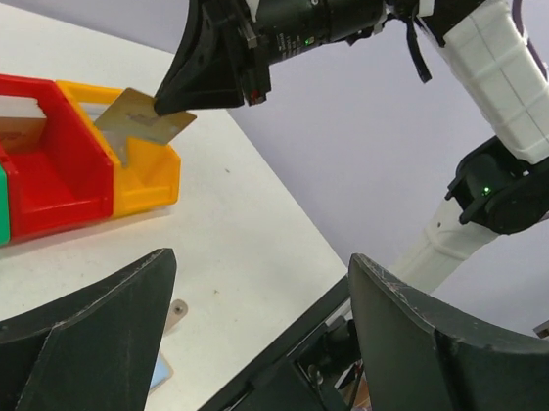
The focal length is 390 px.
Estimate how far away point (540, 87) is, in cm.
34.0
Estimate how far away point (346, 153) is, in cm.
90.4
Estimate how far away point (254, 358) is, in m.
0.53
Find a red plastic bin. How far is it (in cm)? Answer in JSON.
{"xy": [61, 188], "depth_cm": 47.3}
